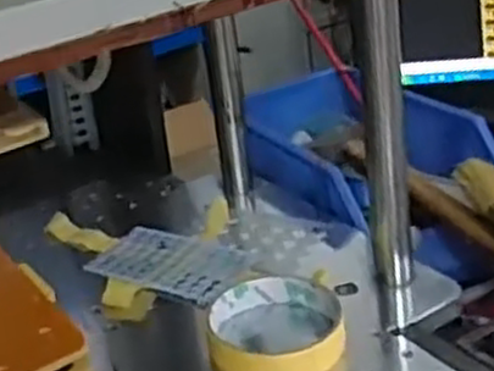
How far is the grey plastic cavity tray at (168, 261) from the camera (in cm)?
62.2
